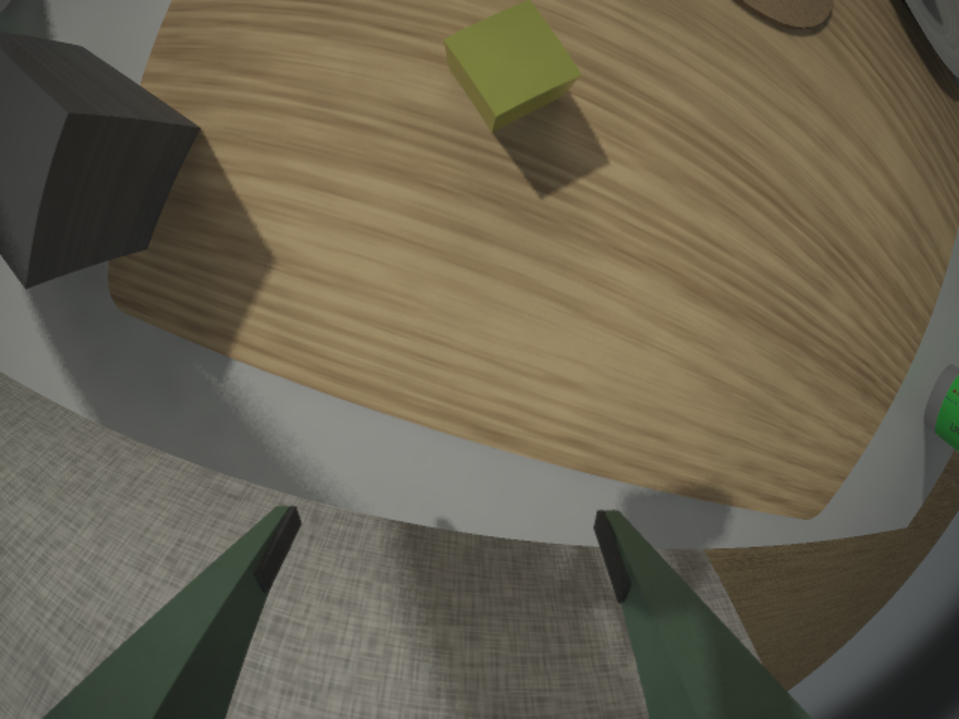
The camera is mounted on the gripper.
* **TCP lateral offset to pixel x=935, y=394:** 36.9 cm right
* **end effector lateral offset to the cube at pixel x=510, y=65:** 1.9 cm right
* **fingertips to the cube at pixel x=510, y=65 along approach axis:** 3.0 cm
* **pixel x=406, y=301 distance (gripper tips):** 8.0 cm
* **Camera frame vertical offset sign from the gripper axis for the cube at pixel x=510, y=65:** Up
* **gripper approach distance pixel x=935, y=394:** 6.4 cm
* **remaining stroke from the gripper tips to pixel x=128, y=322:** 6.3 cm
